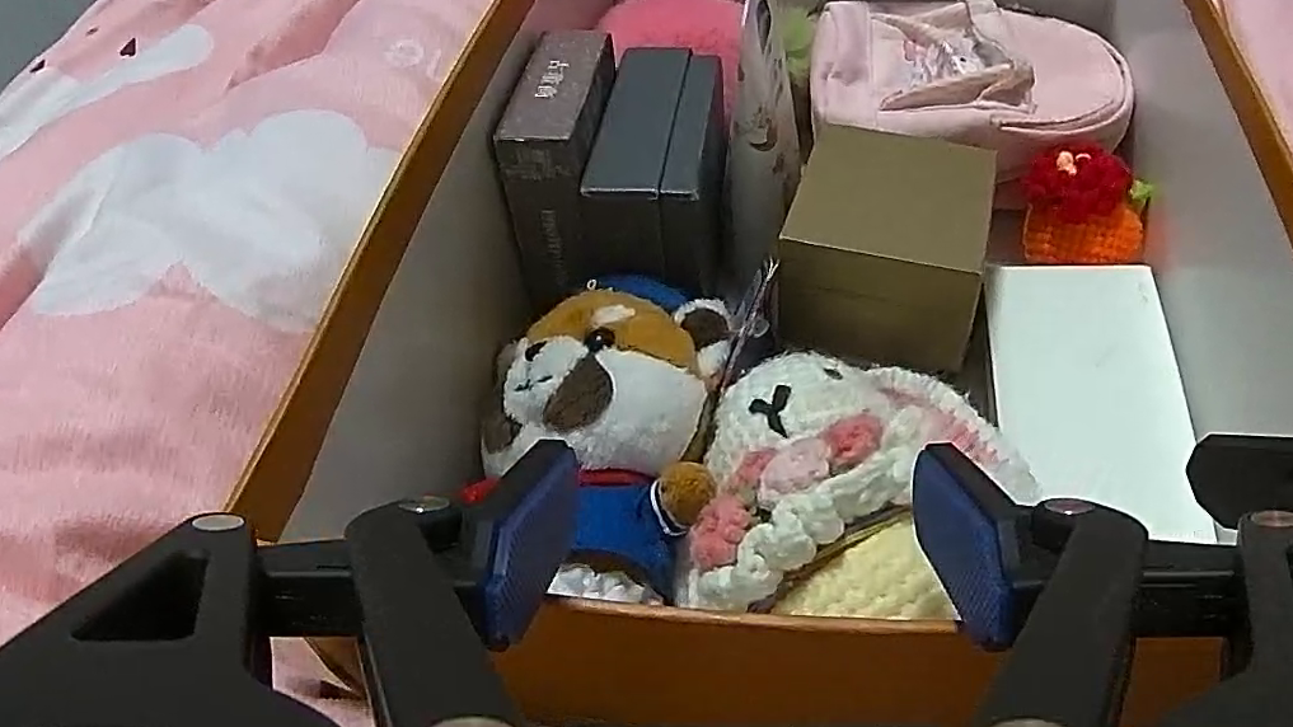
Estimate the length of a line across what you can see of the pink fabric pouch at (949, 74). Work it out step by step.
True size ~ 12.1 cm
Opposite edges: (816, 33), (1127, 129)
Size in pixels = sqrt((1127 - 816)**2 + (129 - 33)**2) = 325 px
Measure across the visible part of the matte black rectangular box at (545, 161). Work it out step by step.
True size ~ 8.5 cm
Opposite edges: (528, 296), (563, 32)
Size in pixels = sqrt((563 - 528)**2 + (296 - 32)**2) = 266 px
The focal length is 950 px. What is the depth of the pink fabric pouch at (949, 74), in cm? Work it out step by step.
Distance = focal length * true size / size in pixels = 950 * 12.1 / 325 = 35.4 cm
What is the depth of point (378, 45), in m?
0.333
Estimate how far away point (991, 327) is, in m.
0.286
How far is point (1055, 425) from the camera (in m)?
0.259
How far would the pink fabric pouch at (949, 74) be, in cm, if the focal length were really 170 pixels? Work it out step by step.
Distance = focal length * true size / size in pixels = 170 * 12.1 / 325 = 6.3 cm
